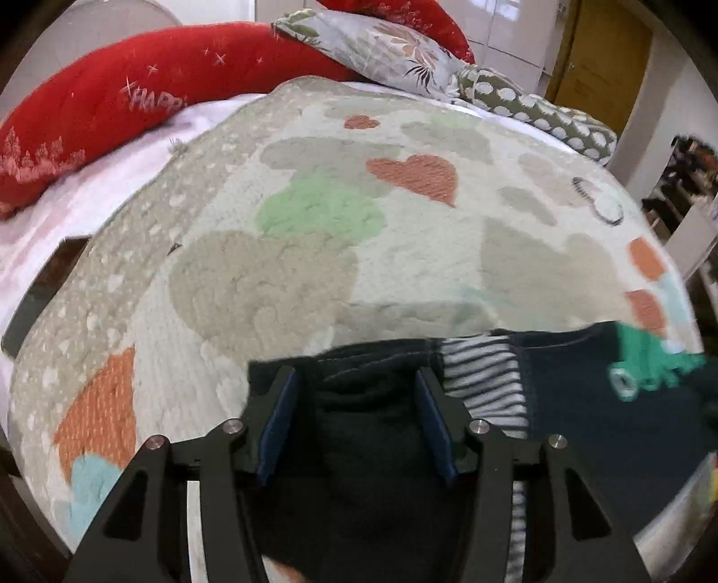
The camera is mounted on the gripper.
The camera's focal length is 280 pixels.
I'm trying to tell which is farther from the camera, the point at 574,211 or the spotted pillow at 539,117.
spotted pillow at 539,117
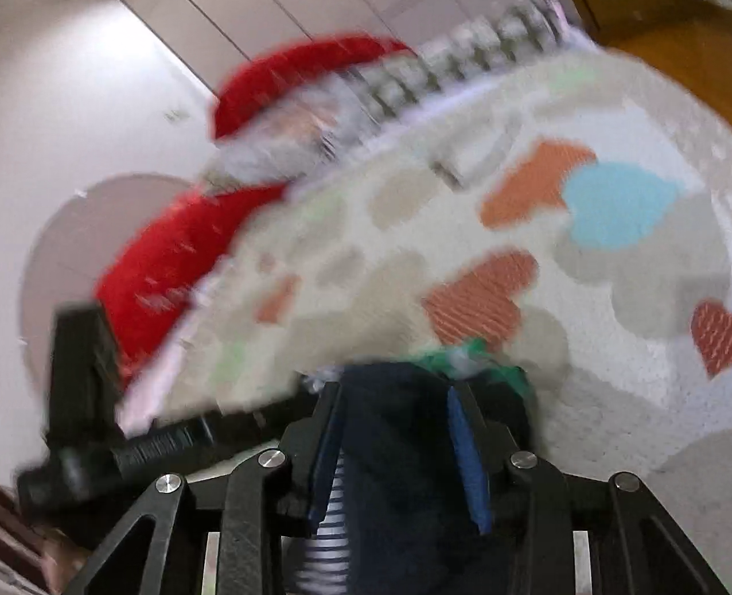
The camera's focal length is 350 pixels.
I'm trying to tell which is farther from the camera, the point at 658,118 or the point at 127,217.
point at 127,217
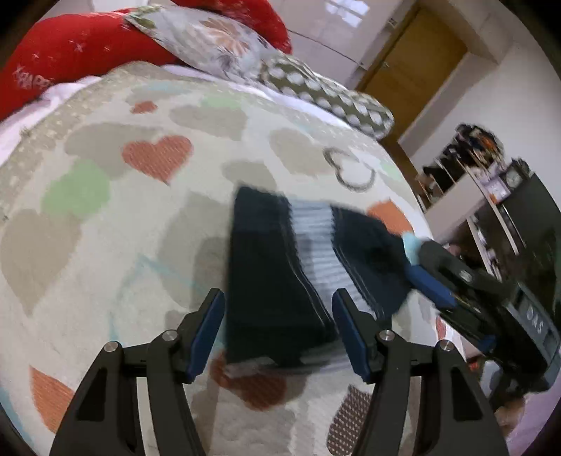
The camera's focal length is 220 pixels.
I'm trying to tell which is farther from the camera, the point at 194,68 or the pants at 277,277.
point at 194,68
